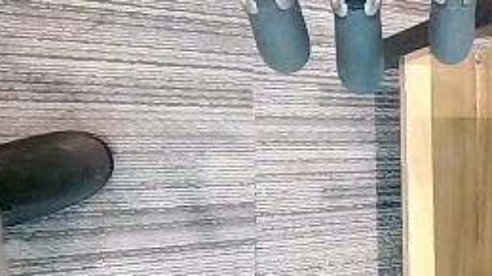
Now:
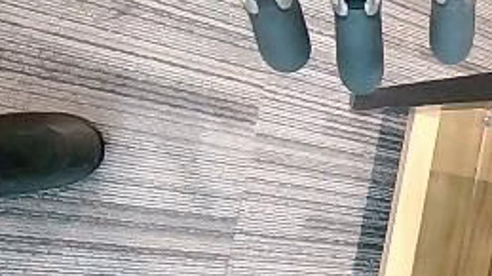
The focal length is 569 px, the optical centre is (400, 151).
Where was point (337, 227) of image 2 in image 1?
[352, 192]
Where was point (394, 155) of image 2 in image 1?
[394, 112]
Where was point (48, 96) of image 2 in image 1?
[46, 117]
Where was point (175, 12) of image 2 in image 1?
[150, 12]
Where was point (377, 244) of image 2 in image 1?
[394, 202]
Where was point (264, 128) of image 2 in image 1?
[263, 110]
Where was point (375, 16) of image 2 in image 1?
on the gripper
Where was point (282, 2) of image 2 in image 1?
on the gripper
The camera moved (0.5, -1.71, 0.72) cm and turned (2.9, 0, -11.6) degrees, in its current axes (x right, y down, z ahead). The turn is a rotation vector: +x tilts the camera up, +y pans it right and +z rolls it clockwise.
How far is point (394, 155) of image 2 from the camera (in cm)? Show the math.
Match in image 1: (394, 112)
Lens distortion: small
Without the rotation = (394, 112) rotated by (-2.9, 0, 11.6) degrees = (399, 140)
Parallax in y = 140 - 155 = -15 px
Pixels from centre = 140 - 151 = -11 px
Depth = (focal length × move down - pixels from centre × move ahead) / parallax = (569 × (-1.71) - (-11) × 0.72) / (-15) = (-972.99 - (-7.92)) / (-15) = -965.07 / (-15) = 64.3 cm
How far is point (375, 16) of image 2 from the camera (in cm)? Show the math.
Match in image 1: it moves with the camera, so can't triangulate
Depth ≈ 15.9 cm
